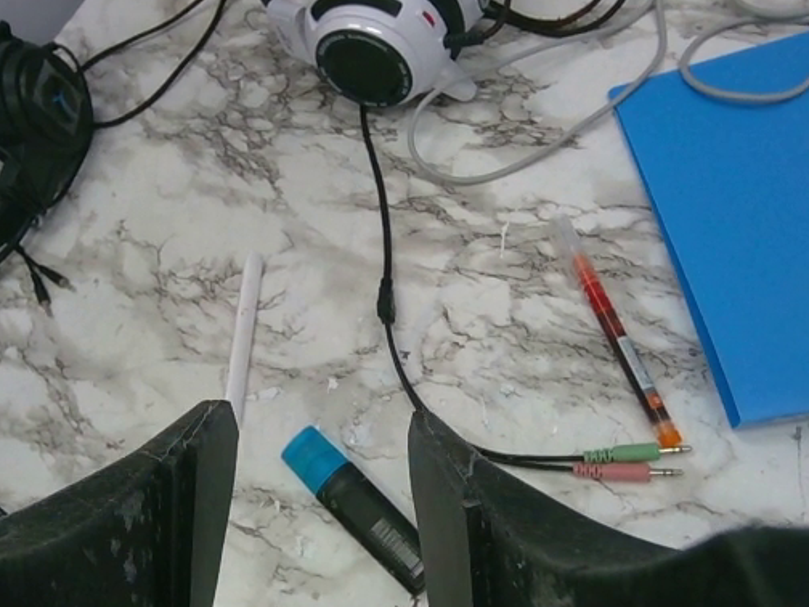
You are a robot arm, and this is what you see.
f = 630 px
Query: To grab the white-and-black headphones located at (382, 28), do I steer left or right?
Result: Right
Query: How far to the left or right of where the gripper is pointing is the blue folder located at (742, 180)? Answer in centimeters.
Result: 22.5 cm right
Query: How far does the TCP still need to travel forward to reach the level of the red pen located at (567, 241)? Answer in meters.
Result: 0.194 m
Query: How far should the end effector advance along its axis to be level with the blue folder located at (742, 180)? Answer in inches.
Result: 7.9 in
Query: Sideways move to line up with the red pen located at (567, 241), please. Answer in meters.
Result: 0.139 m right
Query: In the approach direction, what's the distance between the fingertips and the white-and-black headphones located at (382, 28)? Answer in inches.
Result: 12.0 in
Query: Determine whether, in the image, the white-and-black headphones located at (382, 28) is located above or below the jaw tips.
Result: Above
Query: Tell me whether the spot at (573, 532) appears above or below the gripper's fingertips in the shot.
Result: Below
